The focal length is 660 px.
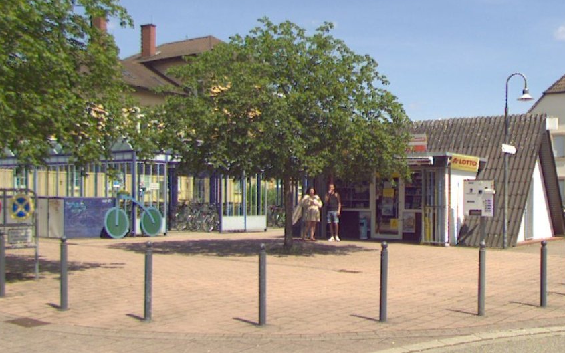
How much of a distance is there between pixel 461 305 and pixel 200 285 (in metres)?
4.08

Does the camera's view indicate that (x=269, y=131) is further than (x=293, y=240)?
No

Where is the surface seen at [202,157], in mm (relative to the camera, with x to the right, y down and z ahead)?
(-1987, -454, 17228)

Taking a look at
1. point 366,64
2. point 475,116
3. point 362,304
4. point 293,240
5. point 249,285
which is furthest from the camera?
point 475,116

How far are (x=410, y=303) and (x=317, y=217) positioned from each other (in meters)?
12.1

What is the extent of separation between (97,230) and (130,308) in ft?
44.9

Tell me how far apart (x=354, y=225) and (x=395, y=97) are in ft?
21.7

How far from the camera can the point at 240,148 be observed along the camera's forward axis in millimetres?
16924

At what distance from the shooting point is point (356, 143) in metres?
15.2

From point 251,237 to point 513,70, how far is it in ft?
32.5

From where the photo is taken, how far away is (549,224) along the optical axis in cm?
2279

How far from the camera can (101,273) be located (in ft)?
38.6

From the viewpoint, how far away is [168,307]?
8396 mm

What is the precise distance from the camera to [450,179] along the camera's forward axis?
62.1 feet

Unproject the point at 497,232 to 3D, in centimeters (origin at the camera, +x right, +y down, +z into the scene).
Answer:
(640, 159, 1916)

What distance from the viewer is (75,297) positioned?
9.34 m

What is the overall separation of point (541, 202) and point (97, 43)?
16.5m

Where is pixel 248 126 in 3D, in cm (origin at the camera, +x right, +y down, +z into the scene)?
(-75, -110, 1547)

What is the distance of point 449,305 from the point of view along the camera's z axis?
332 inches

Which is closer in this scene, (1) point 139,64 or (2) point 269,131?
(2) point 269,131

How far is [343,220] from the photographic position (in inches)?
879

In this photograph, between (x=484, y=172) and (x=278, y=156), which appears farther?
(x=484, y=172)

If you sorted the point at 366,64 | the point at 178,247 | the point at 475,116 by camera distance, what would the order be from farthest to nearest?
the point at 475,116, the point at 178,247, the point at 366,64
